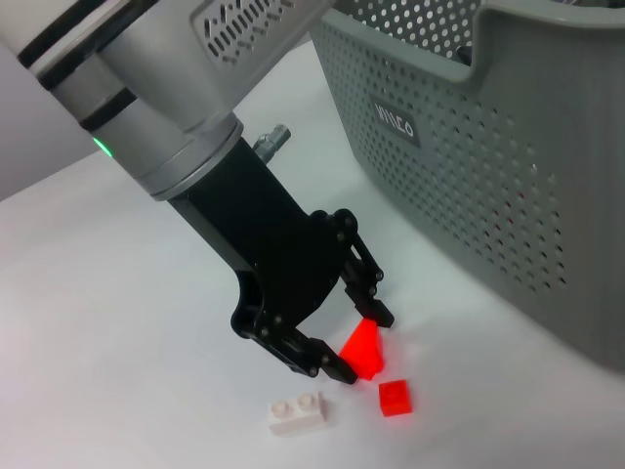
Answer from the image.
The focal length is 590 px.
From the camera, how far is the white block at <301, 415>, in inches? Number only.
13.1
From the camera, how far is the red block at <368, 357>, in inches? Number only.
13.5
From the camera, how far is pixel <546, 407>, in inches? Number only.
11.7
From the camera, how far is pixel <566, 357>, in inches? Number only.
12.4
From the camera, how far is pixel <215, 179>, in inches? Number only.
9.5
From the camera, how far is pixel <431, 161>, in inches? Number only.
13.0
